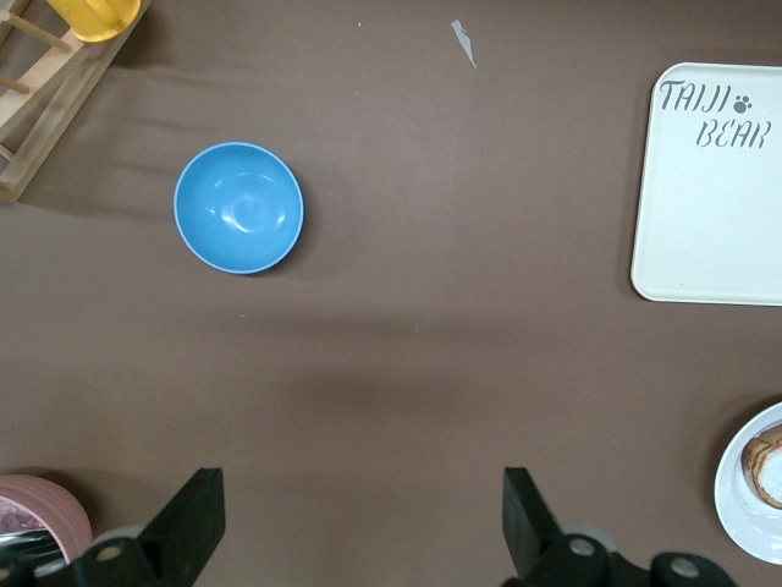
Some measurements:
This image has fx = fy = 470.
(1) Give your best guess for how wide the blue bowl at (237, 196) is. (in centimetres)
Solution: About 13 cm, judging by the image.
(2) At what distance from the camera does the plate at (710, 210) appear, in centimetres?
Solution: 55 cm, roughly.
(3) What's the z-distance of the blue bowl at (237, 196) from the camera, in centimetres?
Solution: About 52 cm from the camera.
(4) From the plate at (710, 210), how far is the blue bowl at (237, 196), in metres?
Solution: Roughly 0.54 m in a straight line.
